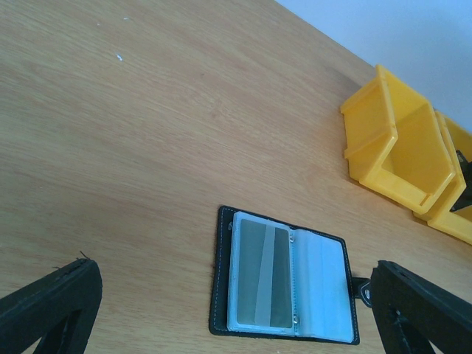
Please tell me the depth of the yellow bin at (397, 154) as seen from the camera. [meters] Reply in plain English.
The distance from the camera to the yellow bin at (397, 154) is 0.457 m.

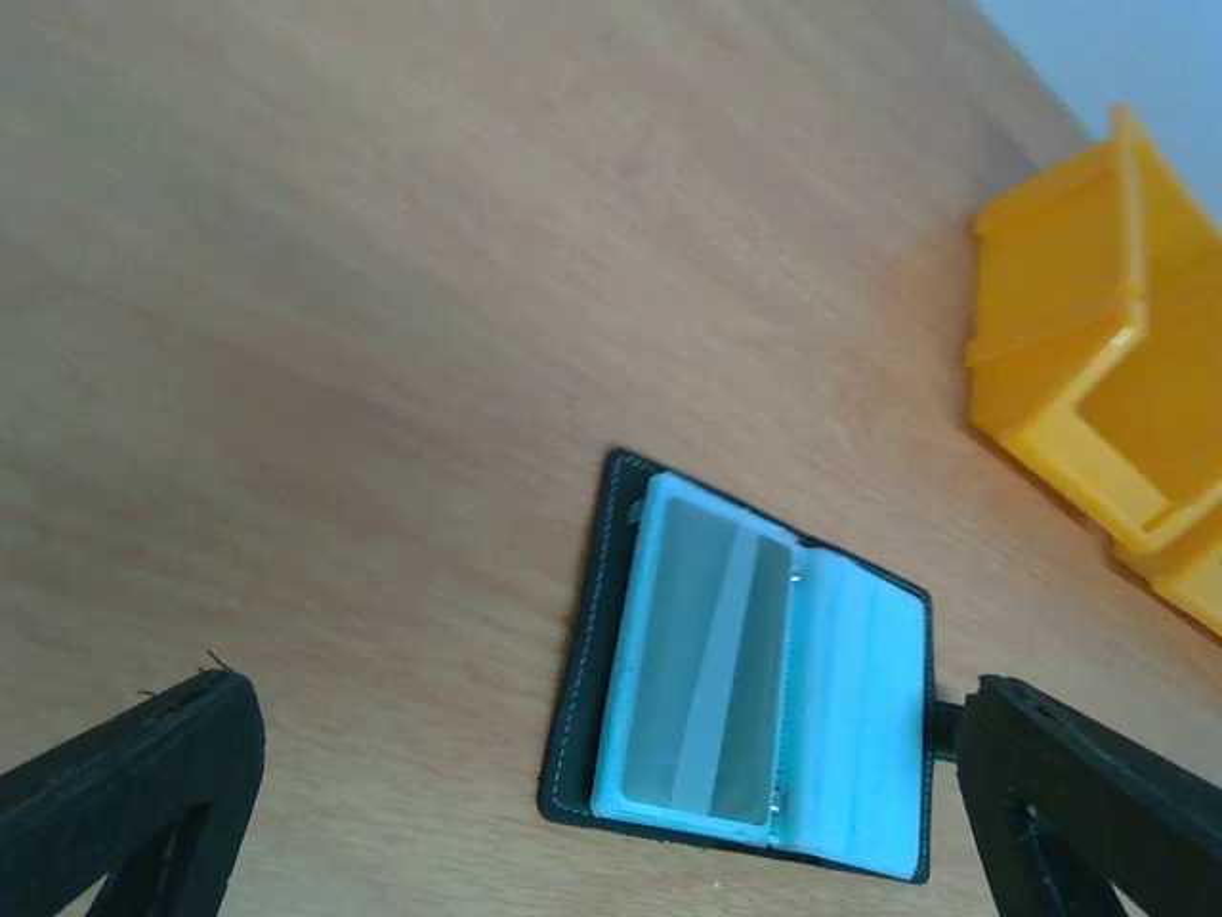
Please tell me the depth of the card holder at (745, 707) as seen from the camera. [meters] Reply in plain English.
The distance from the camera to the card holder at (745, 707) is 0.220 m.

